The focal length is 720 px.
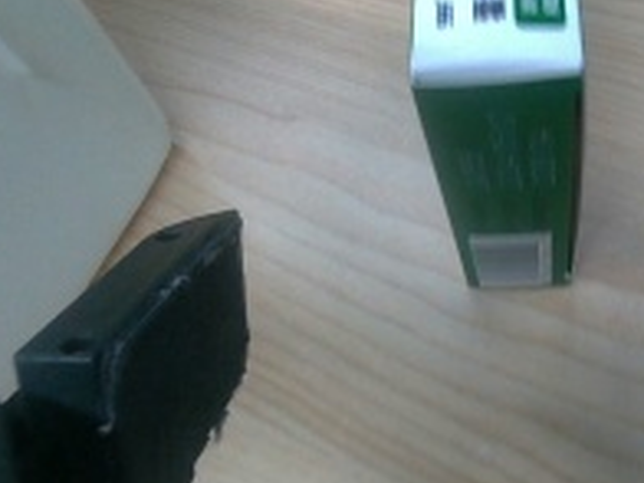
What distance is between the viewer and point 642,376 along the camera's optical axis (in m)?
0.169

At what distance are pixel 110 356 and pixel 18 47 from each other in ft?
0.392

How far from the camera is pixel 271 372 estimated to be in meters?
0.196

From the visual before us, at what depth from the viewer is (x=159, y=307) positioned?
0.077 m

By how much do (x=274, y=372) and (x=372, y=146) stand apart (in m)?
0.073

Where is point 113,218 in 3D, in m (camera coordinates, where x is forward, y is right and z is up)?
(0.215, -0.058, 0.007)

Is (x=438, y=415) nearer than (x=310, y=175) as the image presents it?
Yes

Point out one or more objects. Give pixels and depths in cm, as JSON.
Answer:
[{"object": "carton", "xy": [501, 27], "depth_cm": 11.0}]

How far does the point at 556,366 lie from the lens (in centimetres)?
17.6

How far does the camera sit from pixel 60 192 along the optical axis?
0.193m

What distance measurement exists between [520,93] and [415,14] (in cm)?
2.2

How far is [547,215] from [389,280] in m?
0.061

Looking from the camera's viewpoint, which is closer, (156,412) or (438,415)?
(156,412)

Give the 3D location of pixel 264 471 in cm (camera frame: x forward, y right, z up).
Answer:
(18.6, -1.4, -5.8)

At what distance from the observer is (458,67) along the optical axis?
11.0cm

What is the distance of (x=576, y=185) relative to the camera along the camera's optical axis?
5.38 inches

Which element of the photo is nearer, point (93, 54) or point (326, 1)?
point (93, 54)

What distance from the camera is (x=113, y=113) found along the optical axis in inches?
7.81
